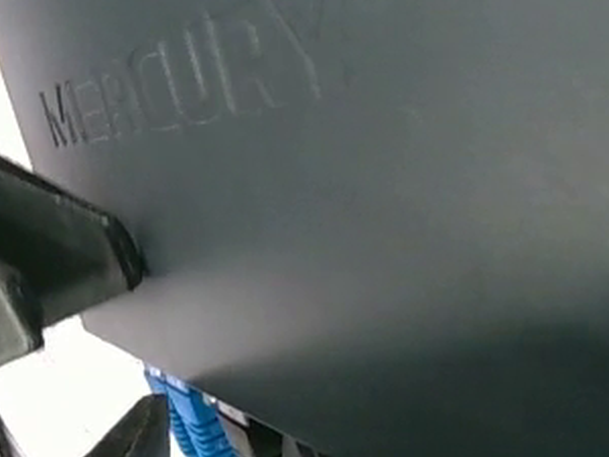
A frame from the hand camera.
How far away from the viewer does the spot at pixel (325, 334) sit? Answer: 97 millimetres
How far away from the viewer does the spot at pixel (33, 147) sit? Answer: 167 millimetres
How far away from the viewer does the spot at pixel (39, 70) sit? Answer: 148 millimetres
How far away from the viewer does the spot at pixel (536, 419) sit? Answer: 73 millimetres
